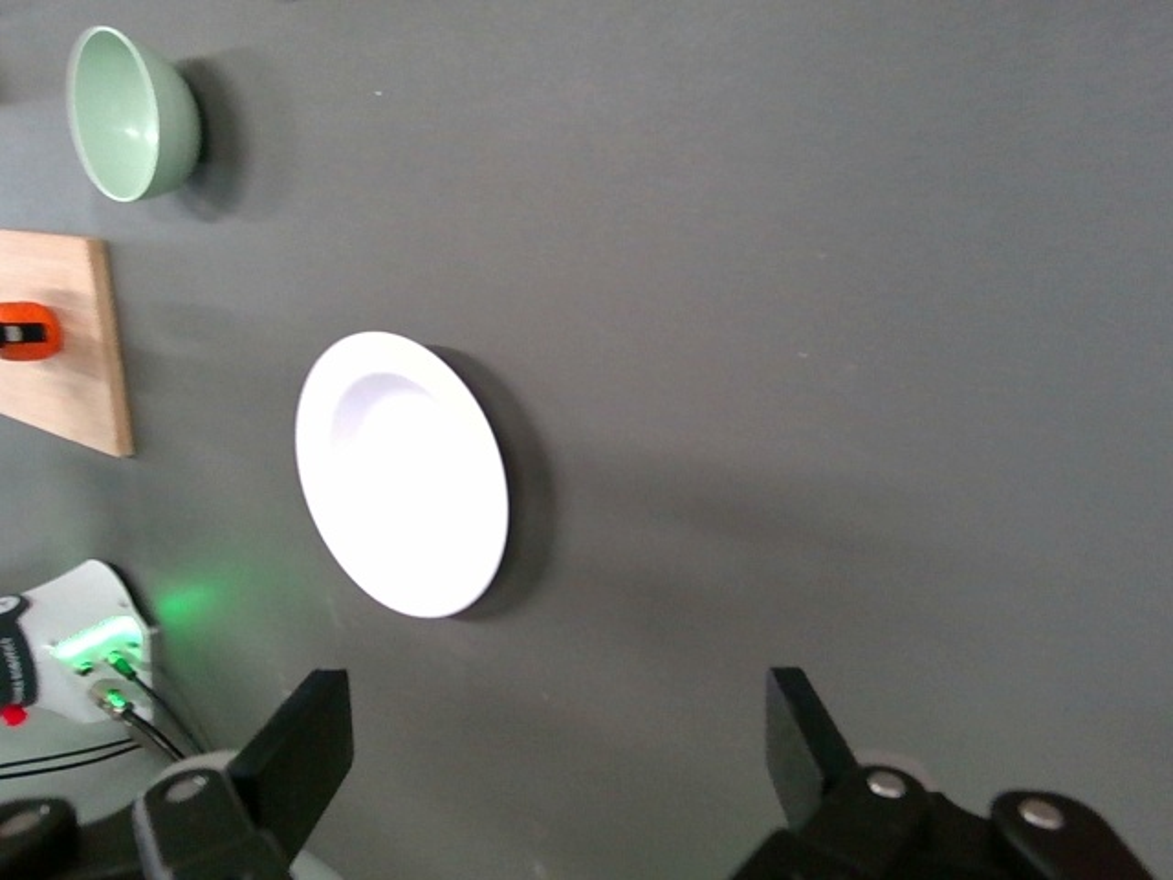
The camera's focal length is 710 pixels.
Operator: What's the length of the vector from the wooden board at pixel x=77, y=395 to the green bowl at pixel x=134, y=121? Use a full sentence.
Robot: From the wooden board at pixel x=77, y=395 to the green bowl at pixel x=134, y=121 it is 36.1 cm.
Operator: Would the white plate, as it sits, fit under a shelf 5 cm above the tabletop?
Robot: Yes
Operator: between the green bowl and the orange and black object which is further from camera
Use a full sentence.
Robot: Between the green bowl and the orange and black object, the one lying at greater depth is the orange and black object.
